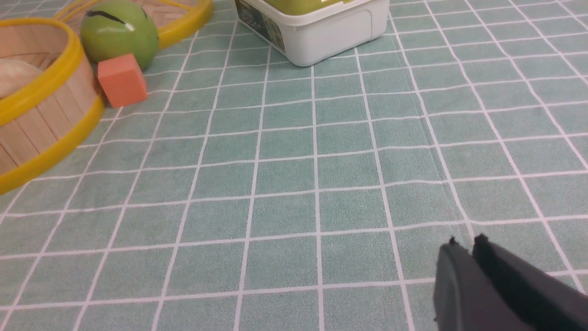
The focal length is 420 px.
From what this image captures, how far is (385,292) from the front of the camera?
0.800ft

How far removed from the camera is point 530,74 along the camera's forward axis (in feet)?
1.28

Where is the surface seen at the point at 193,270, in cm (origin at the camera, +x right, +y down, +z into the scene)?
(-7.1, 6.3, 27.1)

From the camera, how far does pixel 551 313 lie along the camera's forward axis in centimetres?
8.1

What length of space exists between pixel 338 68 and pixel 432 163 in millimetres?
171

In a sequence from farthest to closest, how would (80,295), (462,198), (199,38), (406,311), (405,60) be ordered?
(199,38) > (405,60) > (462,198) > (80,295) > (406,311)

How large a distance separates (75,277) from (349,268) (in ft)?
0.59

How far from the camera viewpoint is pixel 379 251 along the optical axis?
0.870 ft

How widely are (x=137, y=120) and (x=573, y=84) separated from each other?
404 millimetres

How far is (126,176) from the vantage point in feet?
1.14

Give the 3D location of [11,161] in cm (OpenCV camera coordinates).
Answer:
(-23.9, -0.9, 34.2)

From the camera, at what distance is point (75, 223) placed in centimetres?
31.3

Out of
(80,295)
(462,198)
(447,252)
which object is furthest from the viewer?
(462,198)

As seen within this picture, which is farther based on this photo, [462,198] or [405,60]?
[405,60]

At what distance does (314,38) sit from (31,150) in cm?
27.6

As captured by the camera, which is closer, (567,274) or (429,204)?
(567,274)

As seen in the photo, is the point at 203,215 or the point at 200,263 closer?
the point at 200,263

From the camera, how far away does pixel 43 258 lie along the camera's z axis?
29.2 centimetres

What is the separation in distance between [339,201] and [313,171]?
0.128 feet

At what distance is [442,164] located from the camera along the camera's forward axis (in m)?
0.32

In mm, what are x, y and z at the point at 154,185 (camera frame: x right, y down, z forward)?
(-119, 10, 336)

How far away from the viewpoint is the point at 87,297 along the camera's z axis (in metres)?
0.26

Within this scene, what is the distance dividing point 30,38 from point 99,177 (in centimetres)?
23.3
